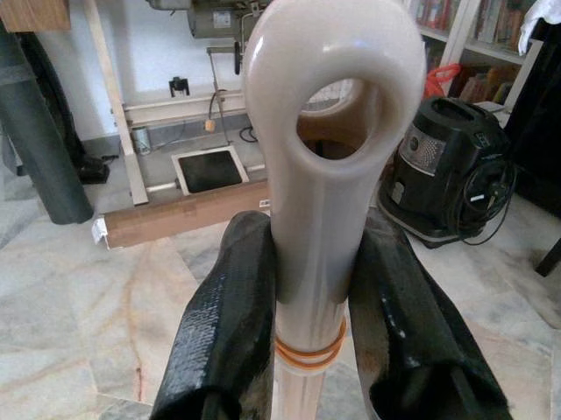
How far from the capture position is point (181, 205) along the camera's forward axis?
1101 mm

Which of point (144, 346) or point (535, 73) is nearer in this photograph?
point (144, 346)

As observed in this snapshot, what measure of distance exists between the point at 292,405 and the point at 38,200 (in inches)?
52.82

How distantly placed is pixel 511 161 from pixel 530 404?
630 millimetres

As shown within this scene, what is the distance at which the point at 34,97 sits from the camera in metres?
0.920

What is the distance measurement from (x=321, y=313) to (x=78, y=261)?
110.2cm

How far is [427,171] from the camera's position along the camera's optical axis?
1079mm

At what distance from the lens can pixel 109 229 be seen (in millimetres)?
1009

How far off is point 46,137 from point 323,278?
1130 millimetres

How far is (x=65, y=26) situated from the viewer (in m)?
0.800

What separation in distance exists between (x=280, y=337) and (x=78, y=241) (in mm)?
1142

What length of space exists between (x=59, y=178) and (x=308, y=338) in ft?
3.777

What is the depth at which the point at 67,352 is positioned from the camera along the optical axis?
822 mm

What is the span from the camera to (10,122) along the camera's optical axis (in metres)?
0.907

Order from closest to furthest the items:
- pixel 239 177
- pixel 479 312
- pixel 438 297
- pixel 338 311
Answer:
pixel 438 297
pixel 338 311
pixel 479 312
pixel 239 177

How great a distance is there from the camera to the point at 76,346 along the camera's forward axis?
32.72 inches

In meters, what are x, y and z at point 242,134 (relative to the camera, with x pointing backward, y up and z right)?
(-1.630, 0.345, -0.196)

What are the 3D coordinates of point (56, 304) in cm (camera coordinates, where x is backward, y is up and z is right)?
(-90.4, -24.4, -58.7)

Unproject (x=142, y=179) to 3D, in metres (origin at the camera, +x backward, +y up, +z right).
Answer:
(-1.208, 0.101, -0.487)

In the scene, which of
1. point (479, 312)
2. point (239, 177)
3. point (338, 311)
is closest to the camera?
point (338, 311)

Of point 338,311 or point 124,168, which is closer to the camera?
point 338,311

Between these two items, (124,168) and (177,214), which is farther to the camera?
(124,168)

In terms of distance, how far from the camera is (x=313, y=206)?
6.7 cm
